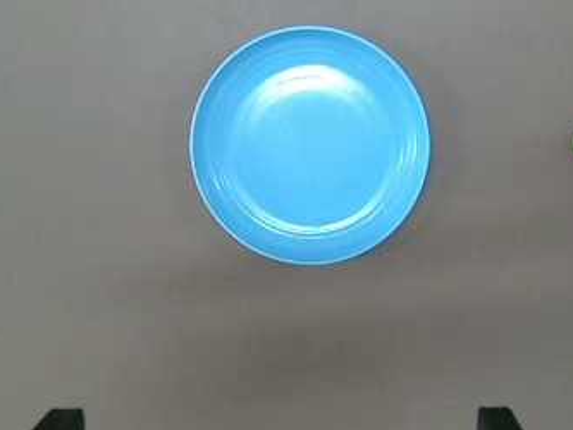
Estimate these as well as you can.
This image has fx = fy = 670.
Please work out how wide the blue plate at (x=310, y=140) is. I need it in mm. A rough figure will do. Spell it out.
One hundred ninety-six millimetres
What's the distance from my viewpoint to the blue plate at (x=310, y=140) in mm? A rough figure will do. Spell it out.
Five hundred sixty-seven millimetres
